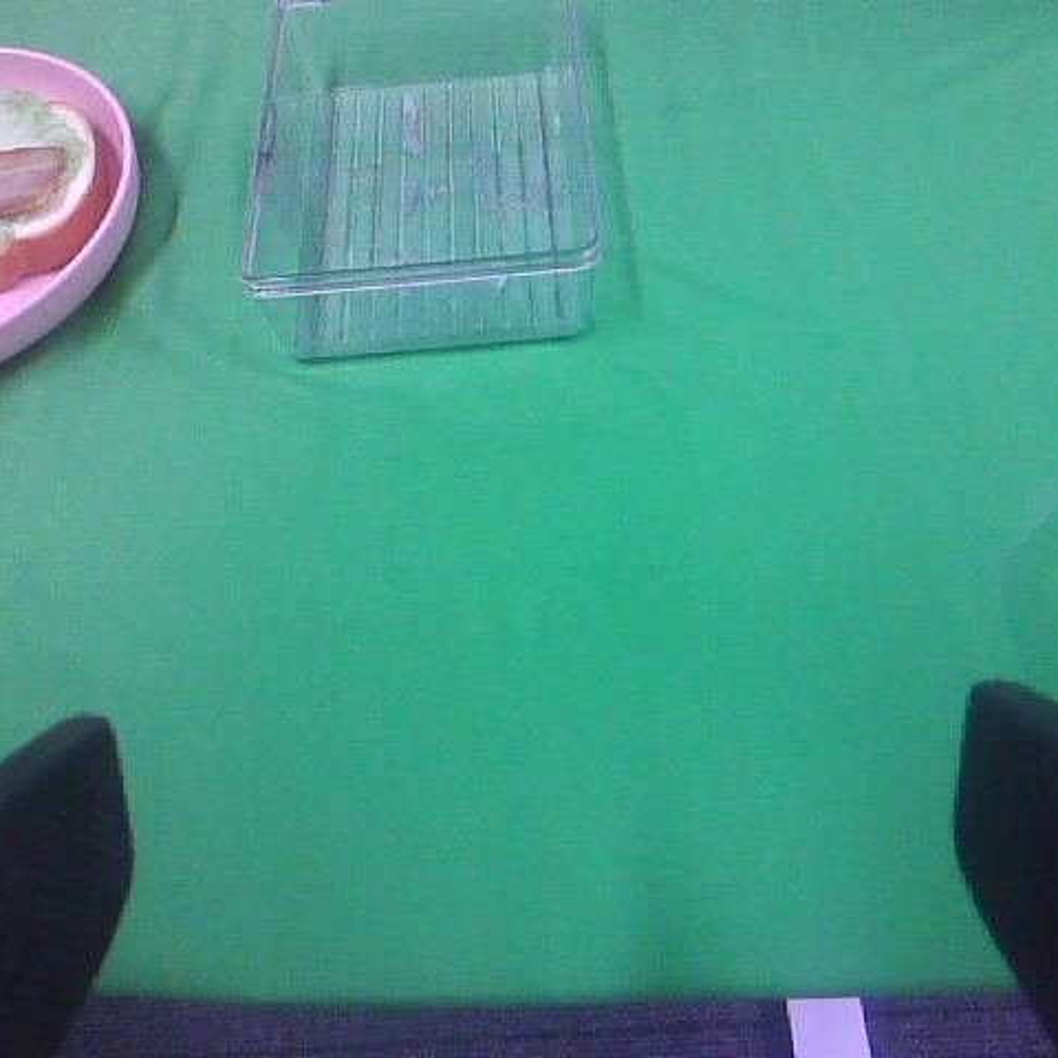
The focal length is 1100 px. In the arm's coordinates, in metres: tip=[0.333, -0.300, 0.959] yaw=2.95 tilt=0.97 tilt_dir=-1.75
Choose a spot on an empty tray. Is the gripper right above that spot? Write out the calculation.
Empty tray: at (419, 199)
Where the gripper would land: below the image
Offset right in the image ~ -0.043 m
Offset up in the image ~ 0.335 m
Image right, in the arm's axes = (cos(yaw), sin(yaw)) = (cos(2.95), sin(2.95)) = (-0.982, 0.190)
Image up, in the arm's axes = (-sin(yaw), cos(yaw)) = (-0.190, -0.982)
Move = offset right * image right + offset up * image up = -0.043 * (-0.982, 0.190) + 0.335 * (-0.190, -0.982) = (-0.021, -0.337) m
Goal = tip + move = (0.333, -0.300) + (-0.021, -0.337) = (0.312, -0.637) m
Distance to move = sqrt((-0.021)**2 + (-0.337)**2) = 0.338 m
Lined up (within 0.02 m)? 0.338 >= 0.02, so no
